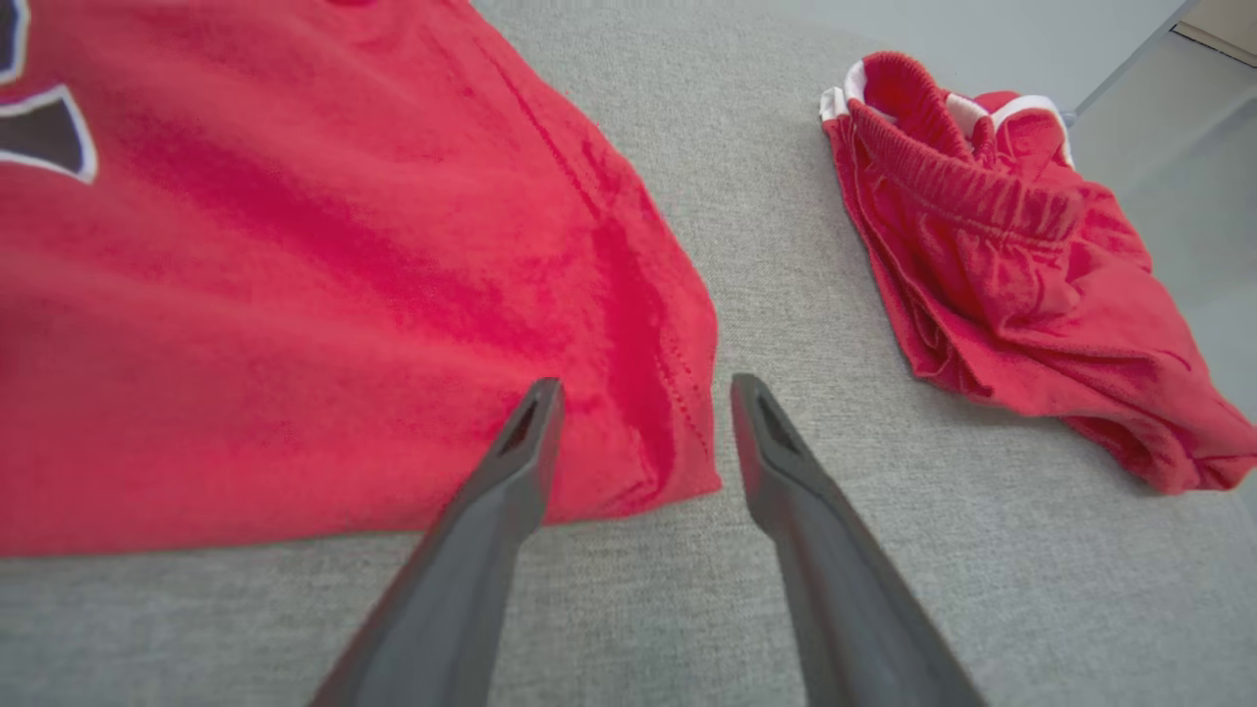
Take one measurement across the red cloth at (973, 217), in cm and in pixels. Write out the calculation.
Real size ≈ 17.8 cm
Opposite edges: (875, 54), (1123, 465)
Apparent size = √((1123 - 875)² + (465 - 54)²) = 480 px
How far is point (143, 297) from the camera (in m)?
0.101
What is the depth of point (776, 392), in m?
0.141
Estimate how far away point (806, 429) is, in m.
0.138
